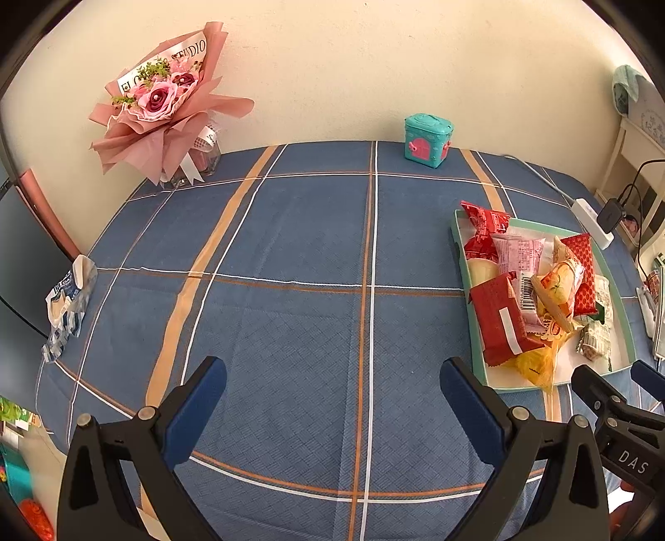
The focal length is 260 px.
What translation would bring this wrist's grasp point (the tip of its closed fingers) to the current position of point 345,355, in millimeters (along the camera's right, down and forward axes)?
(14, 32, 110)

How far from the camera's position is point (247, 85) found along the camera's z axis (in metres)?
0.40

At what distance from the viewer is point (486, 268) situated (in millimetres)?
231

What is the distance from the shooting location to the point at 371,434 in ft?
0.64

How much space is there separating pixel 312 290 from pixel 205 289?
0.460 ft

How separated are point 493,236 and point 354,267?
0.17 meters

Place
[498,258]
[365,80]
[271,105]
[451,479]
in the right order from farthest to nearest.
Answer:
[271,105], [365,80], [498,258], [451,479]

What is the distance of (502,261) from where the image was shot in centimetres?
21.6

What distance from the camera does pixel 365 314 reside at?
10.37 inches

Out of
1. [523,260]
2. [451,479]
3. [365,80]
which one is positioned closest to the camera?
[451,479]

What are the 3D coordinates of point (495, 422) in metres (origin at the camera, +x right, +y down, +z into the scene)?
(0.052, 0.043, 0.061)

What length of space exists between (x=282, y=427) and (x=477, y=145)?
640 mm

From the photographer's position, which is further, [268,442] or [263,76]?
[263,76]

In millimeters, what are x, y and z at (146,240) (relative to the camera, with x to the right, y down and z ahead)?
(-342, -85, 380)

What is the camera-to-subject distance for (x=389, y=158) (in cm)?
44.0

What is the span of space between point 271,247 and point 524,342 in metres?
0.31

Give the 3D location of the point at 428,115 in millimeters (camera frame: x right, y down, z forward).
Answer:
(186, -325, 384)

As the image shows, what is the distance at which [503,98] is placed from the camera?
0.34 meters

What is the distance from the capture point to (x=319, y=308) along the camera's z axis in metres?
0.27

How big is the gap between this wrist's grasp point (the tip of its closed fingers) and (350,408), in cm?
11.0

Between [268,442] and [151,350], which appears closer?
[268,442]

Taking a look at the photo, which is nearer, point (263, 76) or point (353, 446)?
point (353, 446)

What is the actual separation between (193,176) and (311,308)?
393 millimetres

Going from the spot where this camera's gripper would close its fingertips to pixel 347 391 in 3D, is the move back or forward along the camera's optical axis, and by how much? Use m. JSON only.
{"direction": "forward", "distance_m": 0.089}

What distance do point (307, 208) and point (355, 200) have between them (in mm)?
72

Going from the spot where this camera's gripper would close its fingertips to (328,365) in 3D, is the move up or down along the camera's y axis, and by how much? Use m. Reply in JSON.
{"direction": "down", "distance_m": 0.041}

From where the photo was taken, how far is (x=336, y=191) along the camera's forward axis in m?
0.39
